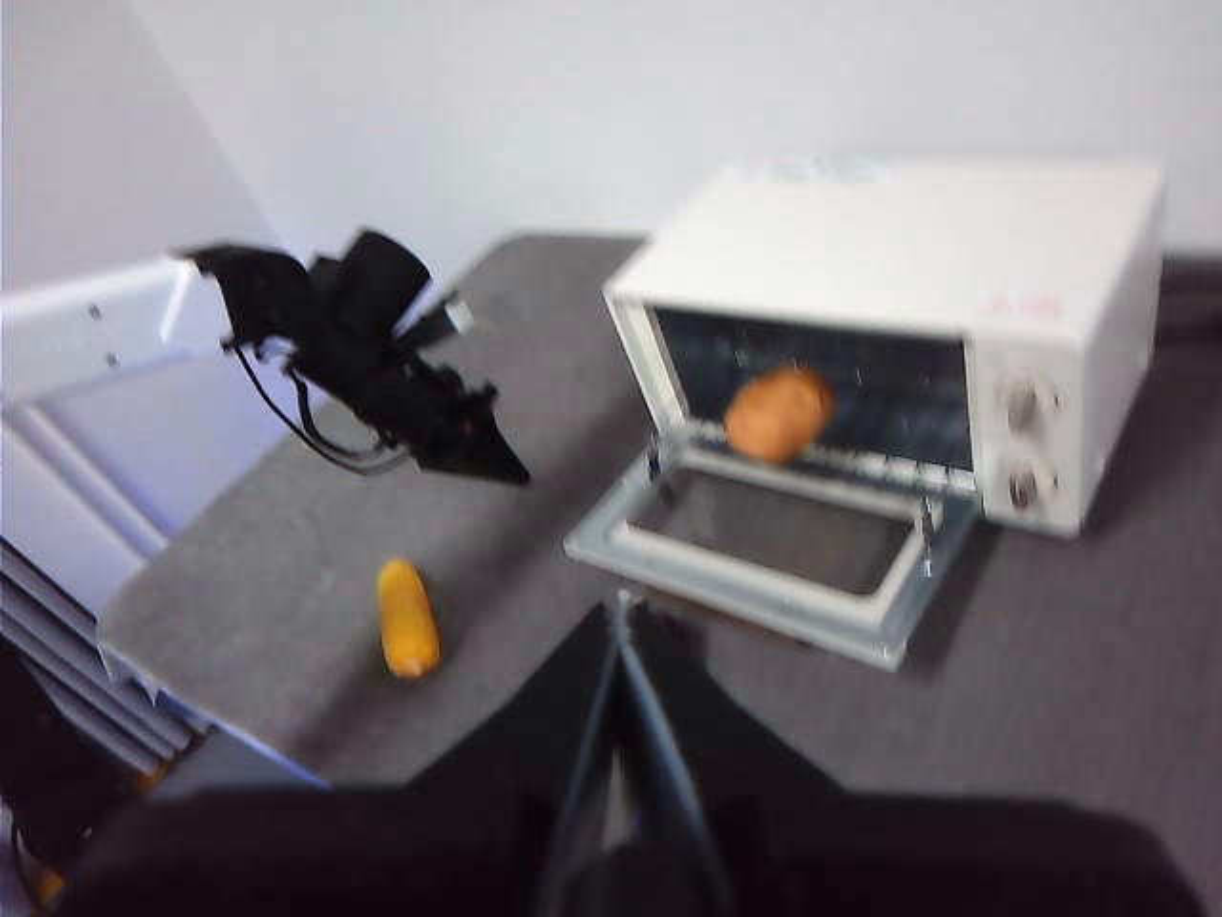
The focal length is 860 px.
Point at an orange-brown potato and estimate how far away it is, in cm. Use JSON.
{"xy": [778, 415], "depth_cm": 62.9}
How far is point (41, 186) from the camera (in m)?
1.317
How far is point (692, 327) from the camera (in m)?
0.686
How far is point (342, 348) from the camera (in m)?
0.611
